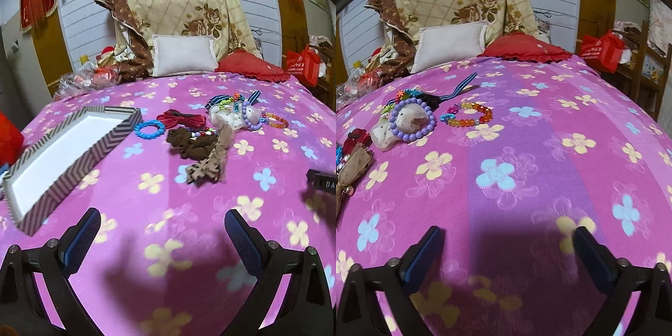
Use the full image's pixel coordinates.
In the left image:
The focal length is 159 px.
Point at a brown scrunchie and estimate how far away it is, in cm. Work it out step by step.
Position in the image: (190, 144)
Edges: (166, 140), (212, 148)
Size in the image = sqrt((212 - 166)^2 + (148 - 140)^2) = 47 px
Actual size: about 7.1 cm
Distance = focal length * actual size / size in the image = 159 * 7.1 / 47 = 24.0 cm
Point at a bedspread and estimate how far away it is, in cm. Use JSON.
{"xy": [138, 154], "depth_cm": 27.4}
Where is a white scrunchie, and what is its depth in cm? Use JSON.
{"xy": [229, 117], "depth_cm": 28.2}
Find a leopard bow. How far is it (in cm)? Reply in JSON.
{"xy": [212, 162], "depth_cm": 19.8}
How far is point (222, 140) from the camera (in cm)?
23.0
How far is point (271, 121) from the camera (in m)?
0.300
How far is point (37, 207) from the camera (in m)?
0.179
